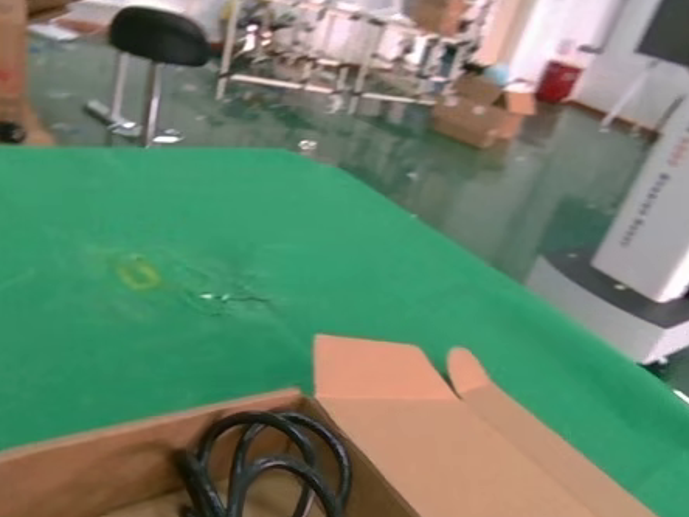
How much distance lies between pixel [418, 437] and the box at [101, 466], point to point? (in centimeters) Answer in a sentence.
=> A straight line from pixel [418, 437] to the box at [101, 466] would be 20.4 cm long.
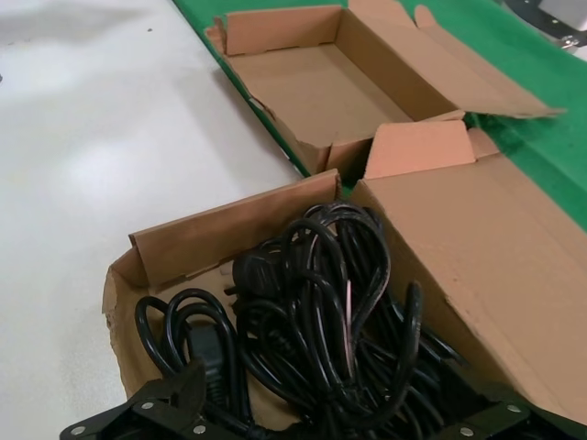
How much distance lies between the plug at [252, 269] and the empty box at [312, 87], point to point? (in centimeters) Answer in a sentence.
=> A straight line from the plug at [252, 269] to the empty box at [312, 87] would be 29.2 cm long.
